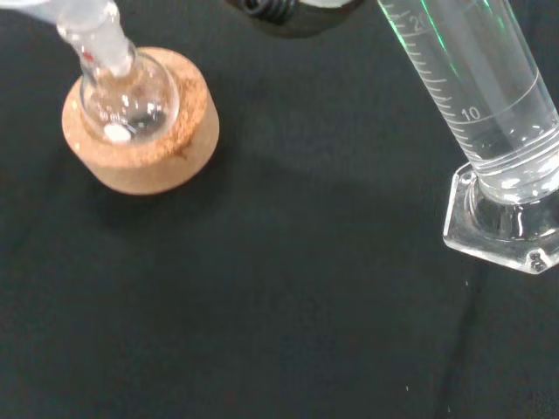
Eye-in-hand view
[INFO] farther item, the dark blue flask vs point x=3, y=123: No dark blue flask in this image.
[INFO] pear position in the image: Not in view.
[INFO] farther item, point x=44, y=72 vs point x=103, y=225: Point x=44, y=72.
[INFO] lens-to-flask distance: 10.0 inches.
